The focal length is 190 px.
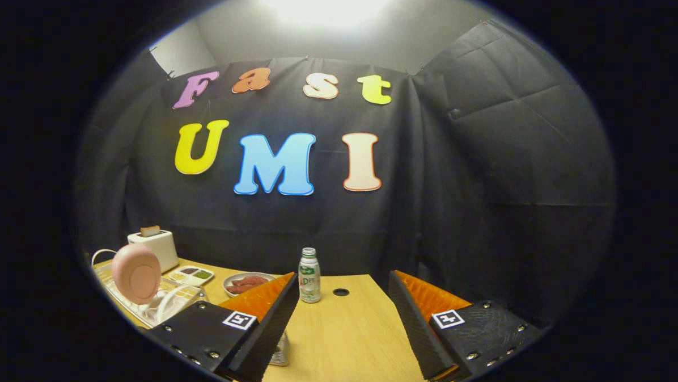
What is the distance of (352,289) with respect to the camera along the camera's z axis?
52.0 cm

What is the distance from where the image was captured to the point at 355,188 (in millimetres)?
773

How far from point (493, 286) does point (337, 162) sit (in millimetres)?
812

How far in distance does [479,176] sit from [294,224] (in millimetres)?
735

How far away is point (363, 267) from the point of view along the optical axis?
73.1 cm

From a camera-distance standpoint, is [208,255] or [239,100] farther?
[239,100]

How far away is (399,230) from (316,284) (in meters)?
0.476

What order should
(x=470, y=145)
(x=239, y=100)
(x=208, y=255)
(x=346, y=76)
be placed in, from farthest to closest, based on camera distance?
1. (x=346, y=76)
2. (x=239, y=100)
3. (x=208, y=255)
4. (x=470, y=145)

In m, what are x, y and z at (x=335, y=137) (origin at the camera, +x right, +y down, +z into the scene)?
(-0.018, -0.275, 0.797)

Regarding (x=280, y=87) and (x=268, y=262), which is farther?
(x=280, y=87)

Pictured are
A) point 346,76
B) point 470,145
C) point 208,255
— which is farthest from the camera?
point 346,76

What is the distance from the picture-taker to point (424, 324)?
0.060m

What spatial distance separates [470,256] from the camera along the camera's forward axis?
0.476 meters

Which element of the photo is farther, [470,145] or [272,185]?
[272,185]

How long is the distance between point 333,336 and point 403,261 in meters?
0.581

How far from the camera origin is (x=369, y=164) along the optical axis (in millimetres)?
795

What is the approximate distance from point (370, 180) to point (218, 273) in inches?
30.34

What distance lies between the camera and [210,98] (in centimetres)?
74.1

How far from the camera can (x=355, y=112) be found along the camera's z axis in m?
0.831

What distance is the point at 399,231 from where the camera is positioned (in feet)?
2.525

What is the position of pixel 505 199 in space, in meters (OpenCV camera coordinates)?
(0.505, 0.019, 0.396)

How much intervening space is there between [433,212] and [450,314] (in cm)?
72.7

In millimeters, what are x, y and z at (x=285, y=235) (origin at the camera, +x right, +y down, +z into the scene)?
(-217, 206, 715)
